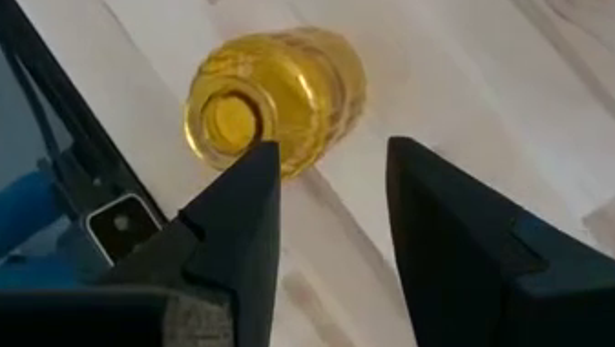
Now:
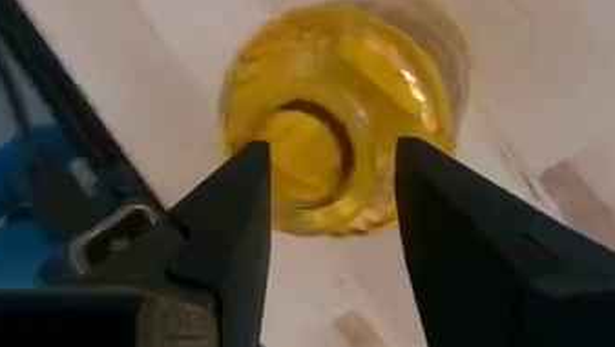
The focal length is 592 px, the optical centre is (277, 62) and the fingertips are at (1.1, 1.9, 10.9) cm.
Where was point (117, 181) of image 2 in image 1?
[117, 179]
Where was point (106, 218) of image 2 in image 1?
[110, 201]
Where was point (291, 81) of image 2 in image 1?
[226, 75]
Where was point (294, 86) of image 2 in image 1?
[228, 78]
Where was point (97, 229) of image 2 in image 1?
[103, 207]
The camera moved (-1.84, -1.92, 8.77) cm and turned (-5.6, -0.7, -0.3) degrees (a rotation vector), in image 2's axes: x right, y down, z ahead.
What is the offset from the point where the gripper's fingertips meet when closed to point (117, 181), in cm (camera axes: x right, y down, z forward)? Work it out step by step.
In image 1: (117, 179)
Lens distortion: small
With the camera's turn undone = (117, 179) rotated by (5.6, 0.7, 0.3) degrees = (127, 119)
Shift in y = 119 - 181 = -62 px
Pixels from centre = 119 - 62 = 57 px
Depth = (focal length * move down - pixels from centre * move ahead) / shift = (592 * (-1.92) - 57 * 8.77) / (-62) = (-1136.64 - 499.89) / (-62) = -1636.53 / (-62) = 26.4 cm
Right of the camera = (x - centre x) * depth / focal length = (117 - 277) * 26.4 / 592 = -7.1 cm
Down from the camera = (y - centre y) * depth / focal length = (181 - 62) * 26.4 / 592 = 5.3 cm
From the fingertips = (right, down, depth) - fingertips = (-7.1, 5.3, 26.4) - (1.1, 1.9, 10.9) = (-8.2, 3.4, 15.5) cm
Would the fingertips close on that exact spot? no
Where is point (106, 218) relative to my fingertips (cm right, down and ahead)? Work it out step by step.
In image 1: (110, 201)
Lens distortion: small
With the camera's turn undone = (110, 201) rotated by (5.6, 0.7, 0.3) degrees = (120, 140)
Shift in y = 140 - 218 = -78 px
Pixels from centre = 140 - 62 = 78 px
Depth = (focal length * move down - pixels from centre * move ahead) / shift = (592 * (-1.92) - 78 * 8.77) / (-78) = (-1136.64 - 684.06) / (-78) = -1820.7 / (-78) = 23.3 cm
Right of the camera = (x - centre x) * depth / focal length = (106 - 277) * 23.3 / 592 = -6.7 cm
Down from the camera = (y - centre y) * depth / focal length = (218 - 62) * 23.3 / 592 = 6.1 cm
From the fingertips = (right, down, depth) - fingertips = (-6.7, 6.1, 23.3) - (1.1, 1.9, 10.9) = (-7.8, 4.2, 12.4) cm
Would the fingertips close on that exact spot? no
